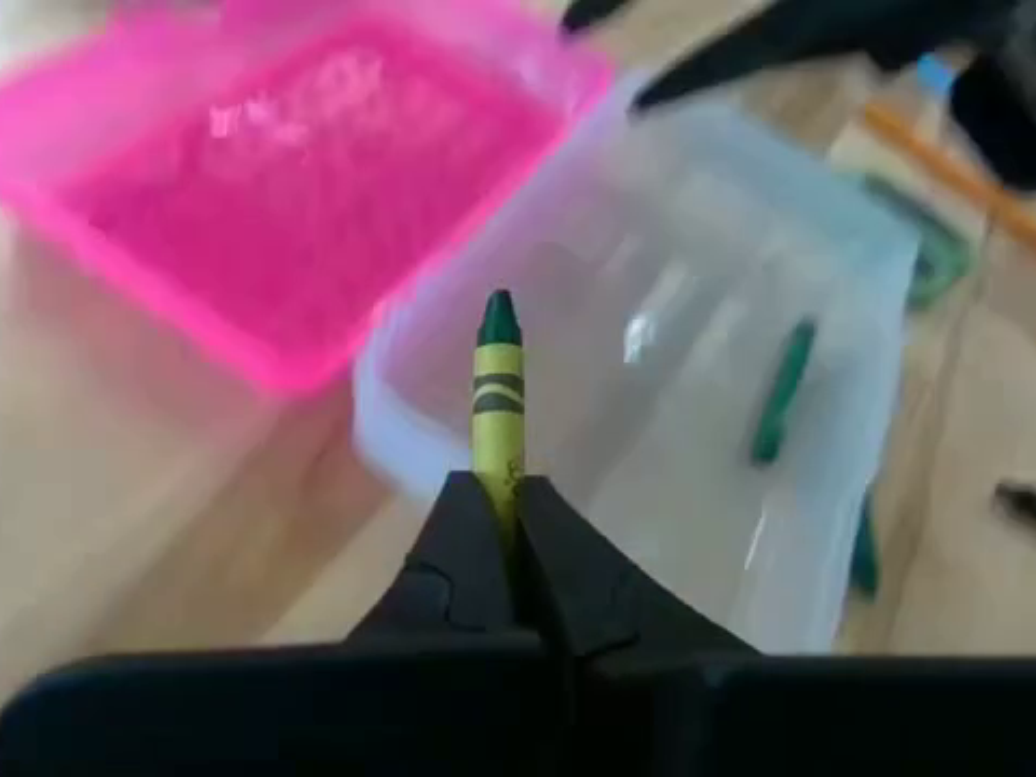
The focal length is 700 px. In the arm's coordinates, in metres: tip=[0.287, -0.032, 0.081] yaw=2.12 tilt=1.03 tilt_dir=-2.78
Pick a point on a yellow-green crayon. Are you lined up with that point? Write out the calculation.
Yellow-green crayon: pixel (499, 400)
Where the gripper would land, going straight down: (396, 671)
Gap right in the picture ~ -0.005 m, after correcting for the viewing angle (in raw pixels, the point is right of the landing spot)
Gap up in the picture ~ 0.016 m
Picture right, in the arm's axes = (cos(yaw), sin(yaw)) = (cos(2.12), sin(2.12)) = (-0.522, 0.853)
Picture up, in the arm's axes = (-sin(yaw), cos(yaw)) = (-0.853, -0.522)
Move = gap right * picture right + gap up * picture up = -0.005 * (-0.522, 0.853) + 0.016 * (-0.853, -0.522) = (-0.011, -0.013) m
Goal = tip + move = (0.287, -0.032) + (-0.011, -0.013) = (0.276, -0.045) m
Distance to move = sqrt((-0.011)**2 + (-0.013)**2) = 0.017 m
Lined up (within 0.02 m)? 0.017 < 0.02, so yes
